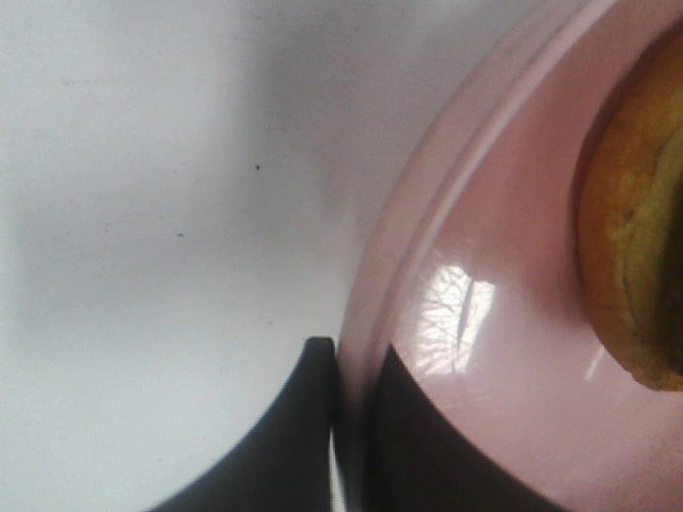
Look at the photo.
<question>From the camera, how far is the point at 233,420? Use cm.</question>
<answer>17.4 cm</answer>
<question>From the camera, how far is the round pink plate seen at 502,353? Use cm.</question>
<answer>12.9 cm</answer>
<question>From the camera, how far is the burger seen at 639,236? Use cm.</question>
<answer>11.5 cm</answer>
<question>From the camera, how far is the point at 490,405? Use cm.</question>
<answer>13.2 cm</answer>
<question>From the camera, how far is the point at 252,89? Use cm.</question>
<answer>14.1 cm</answer>
<question>From the camera, how far is the point at 163,53? Use cm.</question>
<answer>13.0 cm</answer>
<question>How much distance separates the camera from the point at 374,113? Use cm.</question>
<answer>15.5 cm</answer>
<question>Work out how far the point at 63,53 is from the camera's viewpoint. Use cm.</question>
<answer>12.3 cm</answer>
